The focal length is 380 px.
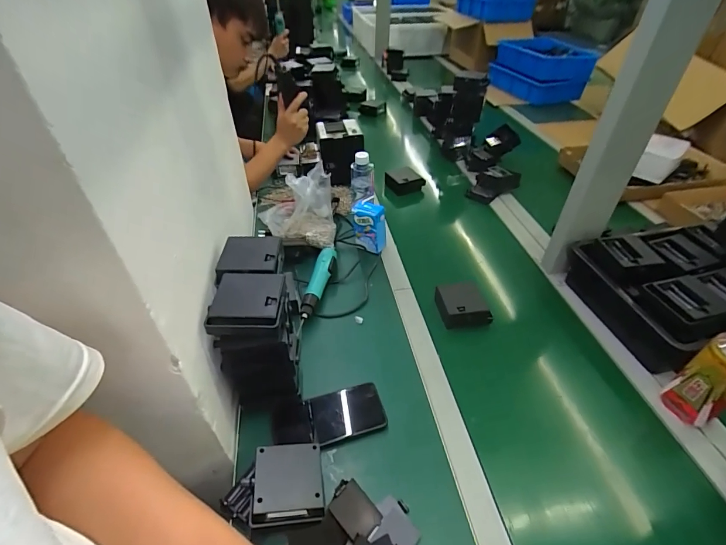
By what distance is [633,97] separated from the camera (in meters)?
0.603

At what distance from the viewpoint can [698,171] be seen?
1229mm

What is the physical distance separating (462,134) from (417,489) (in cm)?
115.7

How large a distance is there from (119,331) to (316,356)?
15.26 inches

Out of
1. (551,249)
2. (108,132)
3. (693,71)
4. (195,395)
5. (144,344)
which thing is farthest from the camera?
(693,71)

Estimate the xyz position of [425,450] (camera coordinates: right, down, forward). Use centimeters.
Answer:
(9.1, 26.0, 55.7)

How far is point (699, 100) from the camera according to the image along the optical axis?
4.075 feet

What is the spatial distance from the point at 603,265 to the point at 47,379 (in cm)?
81.8

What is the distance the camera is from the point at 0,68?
0.676 ft

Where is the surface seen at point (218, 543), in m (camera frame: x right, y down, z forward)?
(-0.109, 0.204, 0.287)

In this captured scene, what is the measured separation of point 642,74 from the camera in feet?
1.891

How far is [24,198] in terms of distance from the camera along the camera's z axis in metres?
0.258

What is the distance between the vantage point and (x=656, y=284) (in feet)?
2.133

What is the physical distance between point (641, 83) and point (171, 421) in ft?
2.719

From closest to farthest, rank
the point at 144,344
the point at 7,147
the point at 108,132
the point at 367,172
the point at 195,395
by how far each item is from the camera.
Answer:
1. the point at 7,147
2. the point at 144,344
3. the point at 195,395
4. the point at 108,132
5. the point at 367,172

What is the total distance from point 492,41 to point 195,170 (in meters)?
2.469

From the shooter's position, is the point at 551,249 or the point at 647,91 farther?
the point at 551,249

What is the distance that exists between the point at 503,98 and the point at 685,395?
164.4 centimetres

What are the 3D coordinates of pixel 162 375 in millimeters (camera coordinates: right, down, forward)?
(-215, 110, 409)

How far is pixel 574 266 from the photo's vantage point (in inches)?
31.40

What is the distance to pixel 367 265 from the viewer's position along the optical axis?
892 millimetres

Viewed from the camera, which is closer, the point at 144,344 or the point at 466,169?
the point at 144,344
